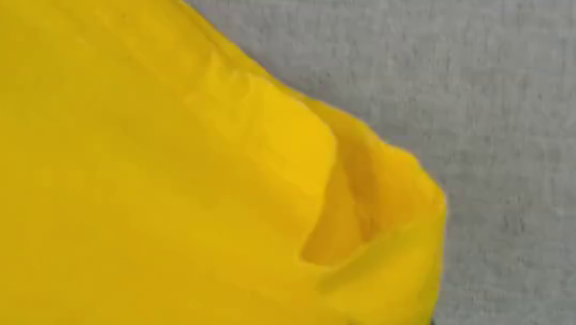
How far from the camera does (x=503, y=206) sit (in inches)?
5.90

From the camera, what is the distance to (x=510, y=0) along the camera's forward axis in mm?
157

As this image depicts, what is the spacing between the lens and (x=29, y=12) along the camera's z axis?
0.162m

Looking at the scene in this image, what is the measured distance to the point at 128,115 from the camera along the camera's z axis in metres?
0.162

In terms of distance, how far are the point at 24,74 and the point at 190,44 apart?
0.047 metres

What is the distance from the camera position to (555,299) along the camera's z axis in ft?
0.477

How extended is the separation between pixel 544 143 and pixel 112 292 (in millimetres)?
137

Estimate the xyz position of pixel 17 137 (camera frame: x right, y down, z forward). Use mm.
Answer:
(-76, -6, 170)

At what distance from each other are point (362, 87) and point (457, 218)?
0.047 metres

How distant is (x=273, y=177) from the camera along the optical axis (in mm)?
155

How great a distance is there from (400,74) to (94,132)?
89mm

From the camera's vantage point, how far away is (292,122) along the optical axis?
0.153 m

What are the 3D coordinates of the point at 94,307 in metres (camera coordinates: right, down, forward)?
(-0.058, 0.044, 0.168)

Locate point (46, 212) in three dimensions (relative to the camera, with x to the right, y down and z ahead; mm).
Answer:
(-70, 15, 170)

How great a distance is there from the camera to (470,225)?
0.150 metres

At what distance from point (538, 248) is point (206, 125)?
10.3cm

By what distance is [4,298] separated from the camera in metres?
0.173

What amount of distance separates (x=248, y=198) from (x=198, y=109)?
1.12 inches
